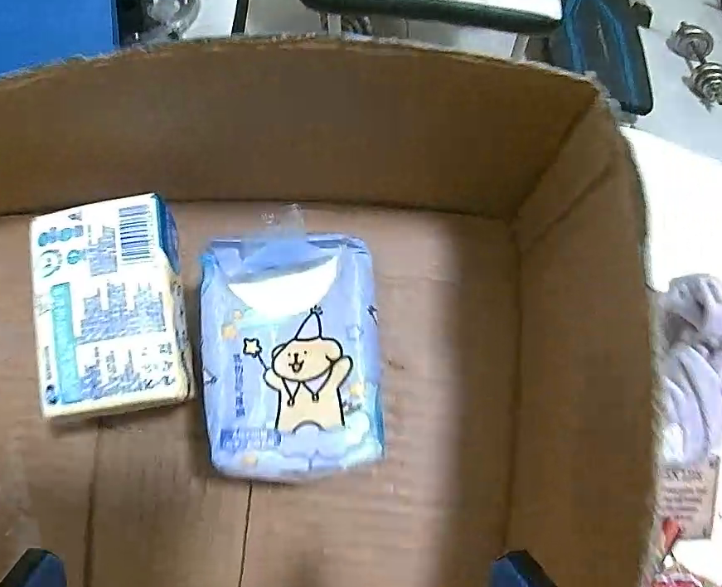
- the point at column 520, row 467 depth value: 244 millimetres
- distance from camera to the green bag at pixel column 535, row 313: not in frame
- the box at pixel column 570, row 359 range from camera: 219 millimetres
- yellow pack position in the image: column 110, row 309
